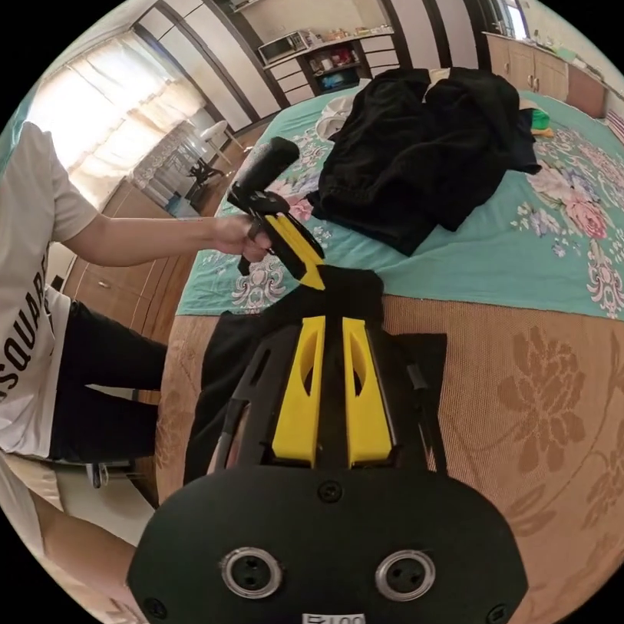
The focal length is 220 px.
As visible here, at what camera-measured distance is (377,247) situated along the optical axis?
0.315m

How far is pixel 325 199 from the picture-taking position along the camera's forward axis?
0.309 meters

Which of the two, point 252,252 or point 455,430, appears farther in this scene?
point 252,252

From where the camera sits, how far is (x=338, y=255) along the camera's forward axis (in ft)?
1.100

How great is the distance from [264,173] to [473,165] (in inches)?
12.88

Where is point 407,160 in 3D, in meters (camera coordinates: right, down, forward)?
(0.122, -0.204, 0.230)

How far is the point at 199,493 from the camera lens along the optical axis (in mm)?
40

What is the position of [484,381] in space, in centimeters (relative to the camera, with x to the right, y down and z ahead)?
(20.3, 8.0, 19.5)

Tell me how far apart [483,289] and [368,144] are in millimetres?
356

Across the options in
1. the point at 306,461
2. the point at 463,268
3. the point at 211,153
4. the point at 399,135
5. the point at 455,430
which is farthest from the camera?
the point at 211,153

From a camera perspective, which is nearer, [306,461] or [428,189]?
[306,461]

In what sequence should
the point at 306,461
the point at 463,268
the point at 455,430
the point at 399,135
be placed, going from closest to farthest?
the point at 306,461 < the point at 455,430 < the point at 463,268 < the point at 399,135

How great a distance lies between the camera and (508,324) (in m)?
0.201

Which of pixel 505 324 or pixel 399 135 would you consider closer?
pixel 505 324

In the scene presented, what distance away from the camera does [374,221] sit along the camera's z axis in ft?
0.974

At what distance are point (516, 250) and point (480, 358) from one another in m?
0.175

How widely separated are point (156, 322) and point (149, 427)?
152.7 centimetres

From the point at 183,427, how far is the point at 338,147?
0.662 metres

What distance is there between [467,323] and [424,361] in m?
0.078

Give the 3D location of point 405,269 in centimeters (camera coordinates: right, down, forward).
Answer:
(12.9, -6.0, 28.1)

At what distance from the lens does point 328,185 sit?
335mm

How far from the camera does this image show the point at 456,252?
258 millimetres

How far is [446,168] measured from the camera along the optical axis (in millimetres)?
241
